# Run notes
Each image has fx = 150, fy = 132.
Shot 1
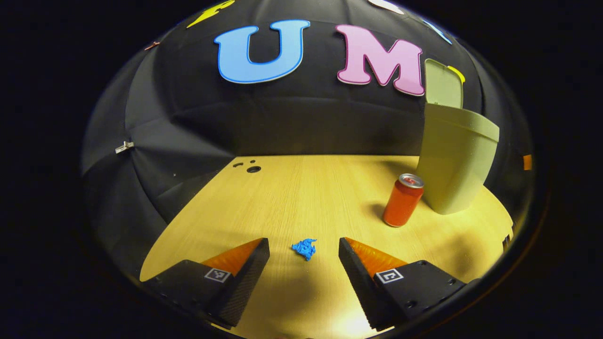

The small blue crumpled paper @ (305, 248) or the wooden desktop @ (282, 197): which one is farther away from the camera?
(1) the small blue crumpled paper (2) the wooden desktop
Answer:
(2) the wooden desktop
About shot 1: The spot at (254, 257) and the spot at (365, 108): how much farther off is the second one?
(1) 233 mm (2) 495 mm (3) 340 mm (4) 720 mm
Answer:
(3) 340 mm
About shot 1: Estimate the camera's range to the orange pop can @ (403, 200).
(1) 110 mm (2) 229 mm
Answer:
(2) 229 mm
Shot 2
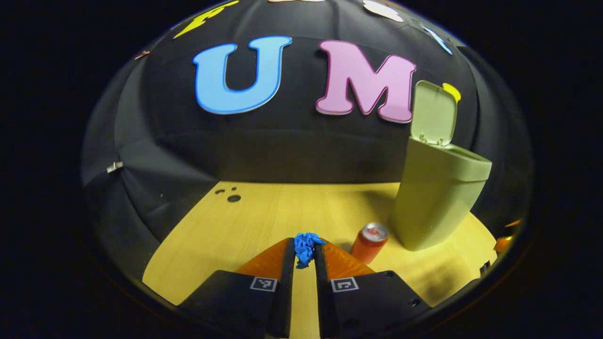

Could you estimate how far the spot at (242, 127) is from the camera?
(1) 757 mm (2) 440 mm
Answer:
(2) 440 mm
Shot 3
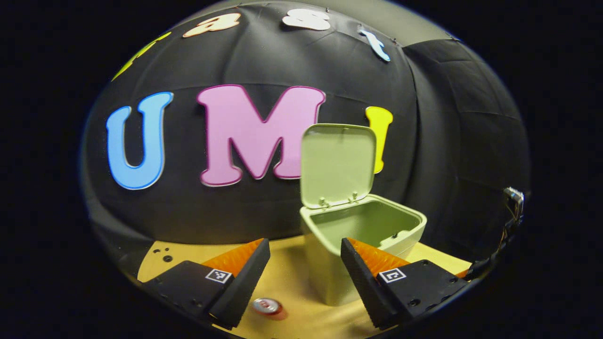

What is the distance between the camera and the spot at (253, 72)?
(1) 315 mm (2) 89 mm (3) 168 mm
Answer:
(1) 315 mm
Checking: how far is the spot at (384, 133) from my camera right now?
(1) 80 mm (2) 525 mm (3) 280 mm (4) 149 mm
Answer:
(2) 525 mm
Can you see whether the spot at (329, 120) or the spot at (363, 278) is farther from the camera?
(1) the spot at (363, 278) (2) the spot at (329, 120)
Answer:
(2) the spot at (329, 120)
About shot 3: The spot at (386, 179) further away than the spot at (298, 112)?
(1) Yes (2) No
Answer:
(1) Yes
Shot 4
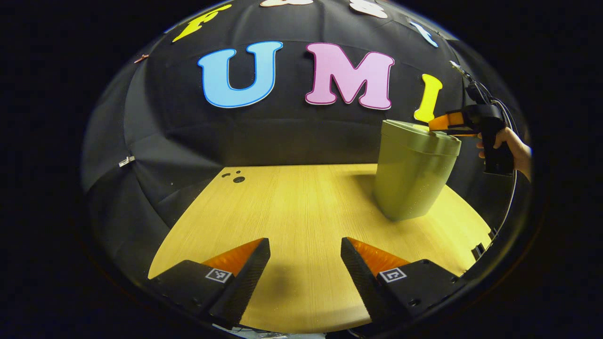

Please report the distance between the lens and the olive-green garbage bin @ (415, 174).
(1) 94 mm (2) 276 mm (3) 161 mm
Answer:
(2) 276 mm
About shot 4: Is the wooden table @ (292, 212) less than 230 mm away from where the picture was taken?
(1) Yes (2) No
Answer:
(2) No
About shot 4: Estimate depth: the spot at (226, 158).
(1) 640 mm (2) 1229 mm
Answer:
(1) 640 mm
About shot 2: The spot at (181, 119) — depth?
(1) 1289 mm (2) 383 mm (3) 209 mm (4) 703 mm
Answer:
(2) 383 mm
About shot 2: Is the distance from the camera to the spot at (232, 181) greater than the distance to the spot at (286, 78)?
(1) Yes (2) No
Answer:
(1) Yes
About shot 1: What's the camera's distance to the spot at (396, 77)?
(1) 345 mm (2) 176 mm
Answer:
(1) 345 mm
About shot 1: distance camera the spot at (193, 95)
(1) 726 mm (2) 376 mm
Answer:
(2) 376 mm
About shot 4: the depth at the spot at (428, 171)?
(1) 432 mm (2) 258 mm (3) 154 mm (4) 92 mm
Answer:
(2) 258 mm
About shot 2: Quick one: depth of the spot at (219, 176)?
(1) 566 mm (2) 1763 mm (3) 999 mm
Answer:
(1) 566 mm
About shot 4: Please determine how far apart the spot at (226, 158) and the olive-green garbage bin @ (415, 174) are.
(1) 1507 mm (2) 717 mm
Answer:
(2) 717 mm
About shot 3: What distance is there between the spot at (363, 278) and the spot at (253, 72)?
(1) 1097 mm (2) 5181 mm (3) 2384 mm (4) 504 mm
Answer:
(4) 504 mm
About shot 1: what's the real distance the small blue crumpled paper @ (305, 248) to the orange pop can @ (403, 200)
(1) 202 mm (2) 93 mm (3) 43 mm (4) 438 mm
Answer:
(1) 202 mm
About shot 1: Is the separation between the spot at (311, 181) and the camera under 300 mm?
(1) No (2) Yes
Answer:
(1) No
